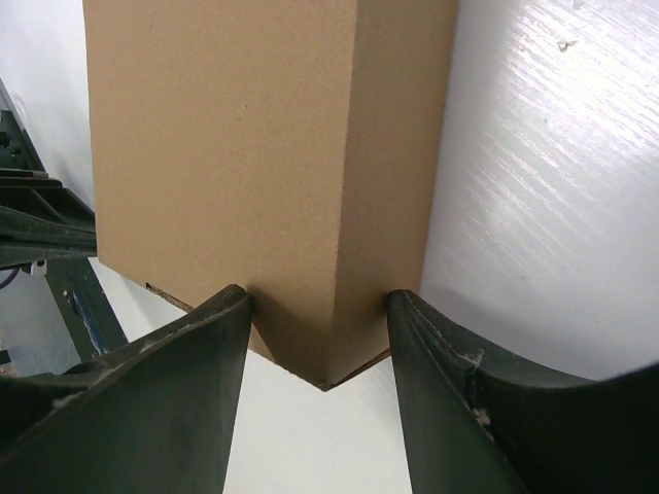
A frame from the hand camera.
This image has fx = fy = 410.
Operator: Can the camera see the paper box right now?
Robot: yes
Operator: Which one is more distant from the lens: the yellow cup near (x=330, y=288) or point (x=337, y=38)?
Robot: No yellow cup in view, so I can't say.
